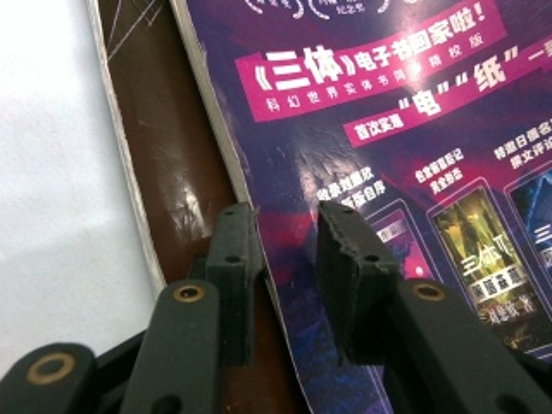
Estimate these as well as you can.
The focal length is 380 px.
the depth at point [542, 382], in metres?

The depth is 0.062 metres.

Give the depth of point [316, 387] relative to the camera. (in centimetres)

Around 9.4 centimetres.

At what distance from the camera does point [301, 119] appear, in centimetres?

It's 12.4 centimetres away.

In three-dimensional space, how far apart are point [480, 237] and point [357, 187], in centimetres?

About 5.0 centimetres apart.

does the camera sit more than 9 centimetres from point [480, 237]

yes

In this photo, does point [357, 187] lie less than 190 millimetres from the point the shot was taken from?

yes

